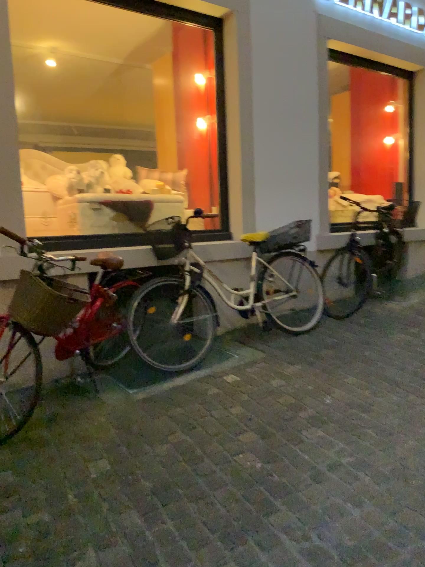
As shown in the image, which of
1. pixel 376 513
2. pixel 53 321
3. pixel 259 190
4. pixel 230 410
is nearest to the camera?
pixel 376 513

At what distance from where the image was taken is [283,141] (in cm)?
440

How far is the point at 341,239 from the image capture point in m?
4.69

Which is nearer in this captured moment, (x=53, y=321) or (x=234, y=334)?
(x=53, y=321)

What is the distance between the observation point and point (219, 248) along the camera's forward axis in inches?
158

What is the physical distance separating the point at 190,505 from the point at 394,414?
1.27 meters

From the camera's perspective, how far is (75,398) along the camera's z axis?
294 cm

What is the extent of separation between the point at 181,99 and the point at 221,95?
761 millimetres

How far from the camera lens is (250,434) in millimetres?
2434

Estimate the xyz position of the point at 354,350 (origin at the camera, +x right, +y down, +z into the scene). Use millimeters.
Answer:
(1066, 543, 3506)

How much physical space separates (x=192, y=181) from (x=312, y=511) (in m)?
3.60

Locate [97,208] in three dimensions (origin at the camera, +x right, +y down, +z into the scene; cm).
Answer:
(-92, -56, 378)

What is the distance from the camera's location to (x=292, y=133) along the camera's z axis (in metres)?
4.46

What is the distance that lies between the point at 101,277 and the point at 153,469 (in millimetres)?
1782

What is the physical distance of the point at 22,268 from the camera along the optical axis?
243cm

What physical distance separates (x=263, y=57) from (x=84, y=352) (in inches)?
118

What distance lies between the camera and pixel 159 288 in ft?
11.5

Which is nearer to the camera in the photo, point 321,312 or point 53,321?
point 53,321

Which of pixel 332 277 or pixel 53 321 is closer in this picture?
pixel 53 321

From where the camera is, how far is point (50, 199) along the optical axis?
3.34m

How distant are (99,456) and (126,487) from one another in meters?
0.30

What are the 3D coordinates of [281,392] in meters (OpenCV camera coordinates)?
(0.43, 0.71, 2.90)

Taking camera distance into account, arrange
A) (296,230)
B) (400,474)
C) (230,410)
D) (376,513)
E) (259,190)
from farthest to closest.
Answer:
(259,190) > (296,230) > (230,410) > (400,474) > (376,513)
